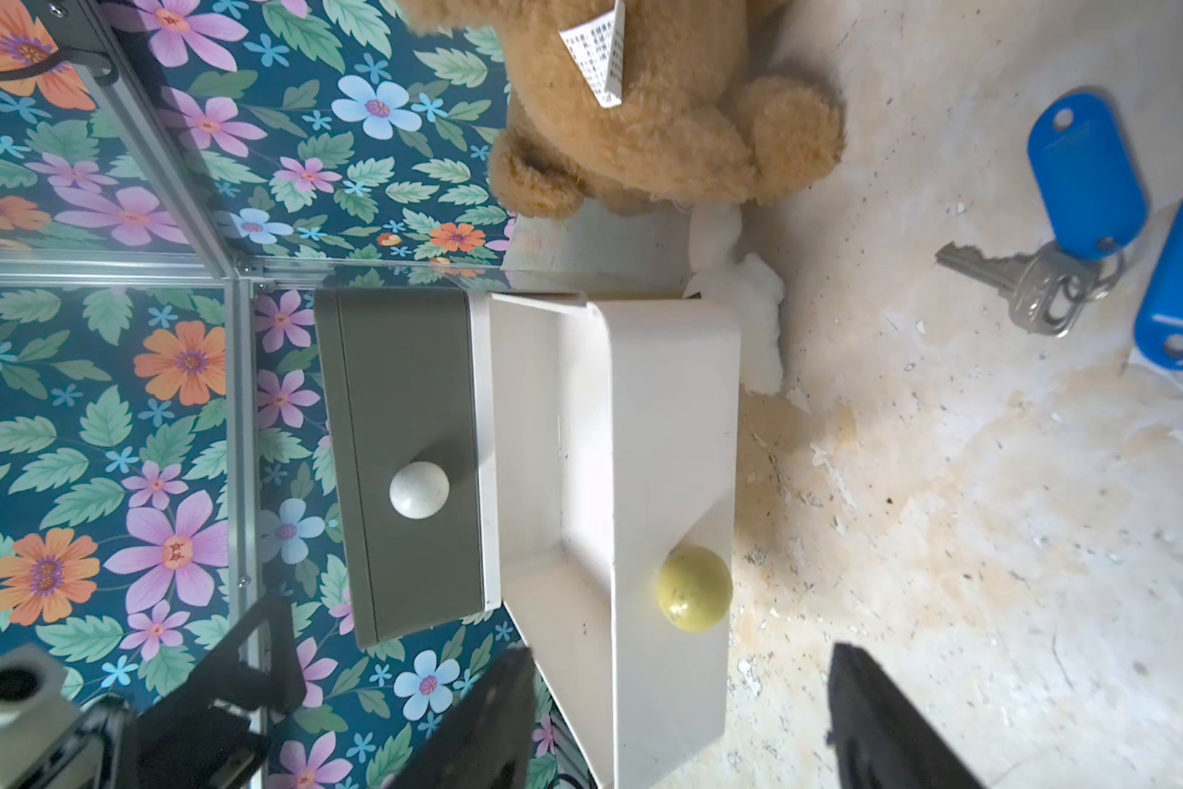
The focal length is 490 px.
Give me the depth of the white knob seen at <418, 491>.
Roughly 0.267 meters.

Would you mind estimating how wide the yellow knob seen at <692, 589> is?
Approximately 0.028 meters.

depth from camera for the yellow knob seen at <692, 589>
It's 0.179 meters away.

